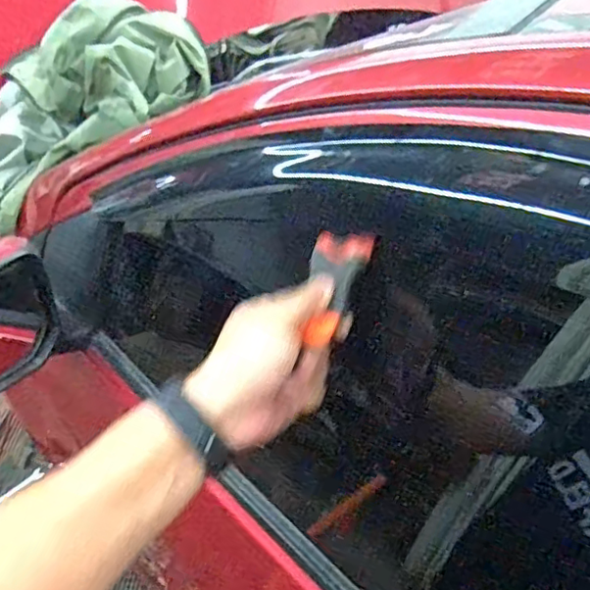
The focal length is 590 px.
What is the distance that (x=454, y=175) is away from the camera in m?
0.55

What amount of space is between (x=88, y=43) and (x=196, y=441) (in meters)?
0.70

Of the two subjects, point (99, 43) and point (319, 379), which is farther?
point (99, 43)

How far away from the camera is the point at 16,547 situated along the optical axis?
0.989ft

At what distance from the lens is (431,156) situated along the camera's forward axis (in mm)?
567

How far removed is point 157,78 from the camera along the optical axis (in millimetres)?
912

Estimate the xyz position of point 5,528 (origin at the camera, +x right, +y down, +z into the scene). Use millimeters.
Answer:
(-159, 128, 307)

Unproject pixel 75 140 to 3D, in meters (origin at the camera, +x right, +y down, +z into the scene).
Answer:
(-0.307, -0.209, 0.879)

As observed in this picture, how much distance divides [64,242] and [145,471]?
453 mm

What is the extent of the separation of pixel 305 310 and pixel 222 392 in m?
0.08

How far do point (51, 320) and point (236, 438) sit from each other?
443 mm

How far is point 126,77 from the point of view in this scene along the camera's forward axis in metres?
0.88

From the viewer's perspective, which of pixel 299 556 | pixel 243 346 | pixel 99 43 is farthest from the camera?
pixel 99 43

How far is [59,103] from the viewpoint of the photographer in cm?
88.5

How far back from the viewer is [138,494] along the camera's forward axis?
0.35m

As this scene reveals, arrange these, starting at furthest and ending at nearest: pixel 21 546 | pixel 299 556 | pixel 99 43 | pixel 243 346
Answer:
pixel 99 43 → pixel 299 556 → pixel 243 346 → pixel 21 546

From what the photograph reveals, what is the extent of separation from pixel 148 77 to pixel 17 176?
236 millimetres

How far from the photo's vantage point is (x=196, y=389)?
1.227ft

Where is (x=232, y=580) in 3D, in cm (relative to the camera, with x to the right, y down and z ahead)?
(-16.2, 73.9, 141.7)

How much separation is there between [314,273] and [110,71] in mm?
592

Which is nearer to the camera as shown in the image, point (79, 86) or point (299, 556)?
point (299, 556)

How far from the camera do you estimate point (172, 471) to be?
35.9cm

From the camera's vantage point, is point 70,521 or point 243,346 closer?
point 70,521
